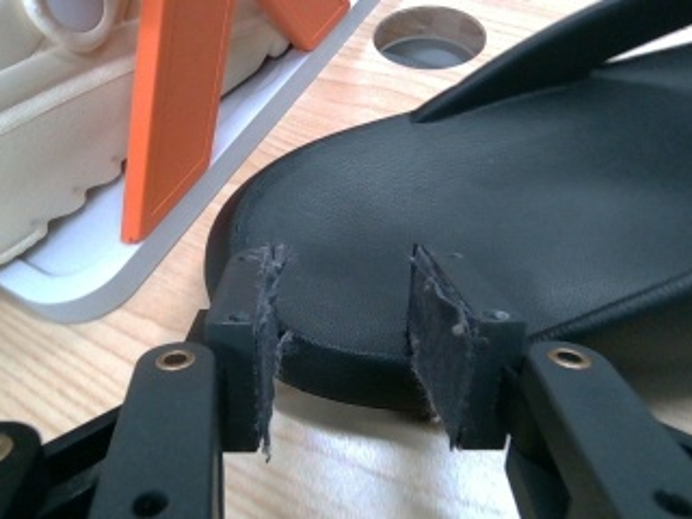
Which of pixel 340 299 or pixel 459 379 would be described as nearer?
pixel 459 379

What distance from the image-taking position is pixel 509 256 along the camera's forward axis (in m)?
0.12

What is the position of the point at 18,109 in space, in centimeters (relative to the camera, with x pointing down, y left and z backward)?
(-4.0, 8.7, -11.7)

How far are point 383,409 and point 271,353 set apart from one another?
51mm

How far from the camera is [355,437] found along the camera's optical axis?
4.69 inches

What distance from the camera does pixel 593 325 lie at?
89 mm

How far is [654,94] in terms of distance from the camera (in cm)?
16.5

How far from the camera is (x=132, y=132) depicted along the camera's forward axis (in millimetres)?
126

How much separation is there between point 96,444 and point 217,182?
11.5 centimetres

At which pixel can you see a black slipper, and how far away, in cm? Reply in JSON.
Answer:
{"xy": [550, 195], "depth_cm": 13.8}

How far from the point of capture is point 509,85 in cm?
16.7

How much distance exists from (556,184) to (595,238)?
0.078 ft

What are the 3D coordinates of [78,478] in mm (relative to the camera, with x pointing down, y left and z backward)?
(30, 36, -60)

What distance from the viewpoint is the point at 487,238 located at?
128 millimetres

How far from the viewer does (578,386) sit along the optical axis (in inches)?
2.61

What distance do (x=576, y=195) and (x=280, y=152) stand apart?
0.332 feet

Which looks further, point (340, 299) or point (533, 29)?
point (533, 29)

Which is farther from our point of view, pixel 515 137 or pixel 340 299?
pixel 515 137
